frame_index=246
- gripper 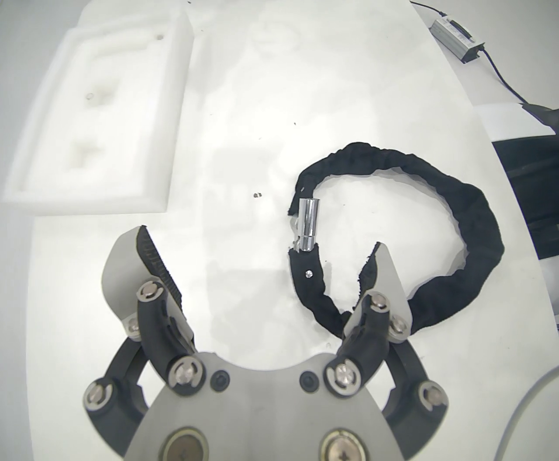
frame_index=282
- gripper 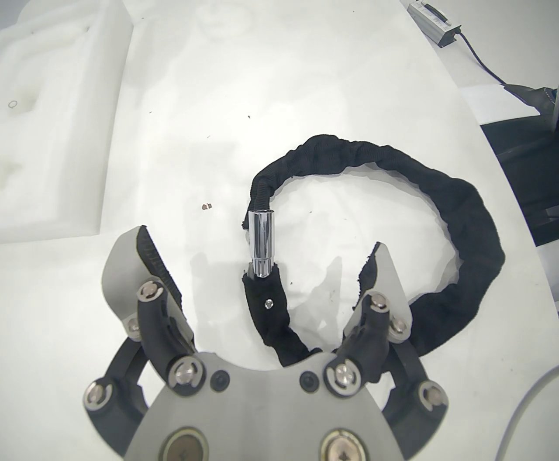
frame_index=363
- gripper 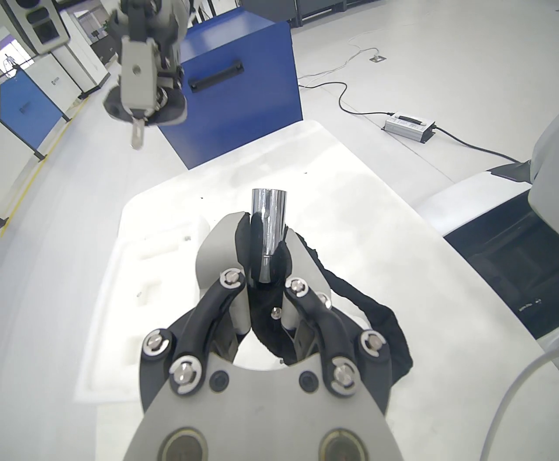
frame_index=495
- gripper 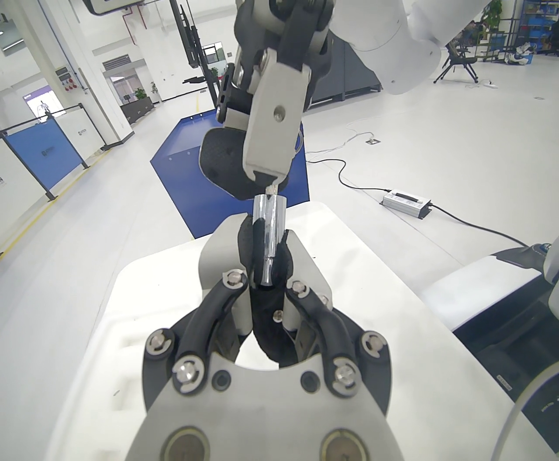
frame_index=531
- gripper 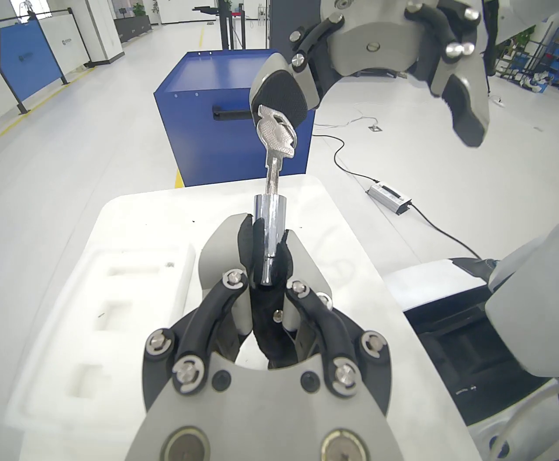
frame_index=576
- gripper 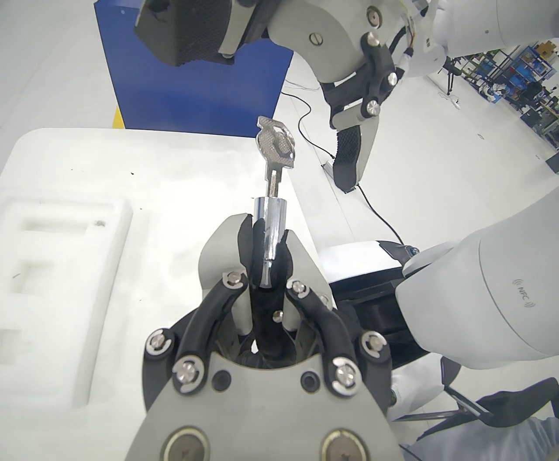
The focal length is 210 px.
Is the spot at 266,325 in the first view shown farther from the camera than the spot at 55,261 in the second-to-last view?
No.
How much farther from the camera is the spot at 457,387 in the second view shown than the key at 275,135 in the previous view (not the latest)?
0.8 inches.
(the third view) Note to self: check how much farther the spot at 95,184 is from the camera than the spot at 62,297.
Around 29.3 inches.
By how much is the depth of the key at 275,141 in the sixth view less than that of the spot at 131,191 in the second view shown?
3.3 inches.
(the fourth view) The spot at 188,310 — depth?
Around 14.7 inches.
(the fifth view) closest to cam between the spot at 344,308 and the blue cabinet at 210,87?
The spot at 344,308.
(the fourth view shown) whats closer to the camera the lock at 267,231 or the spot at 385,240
The lock at 267,231.
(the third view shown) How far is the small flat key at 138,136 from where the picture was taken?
Around 5.6 inches.
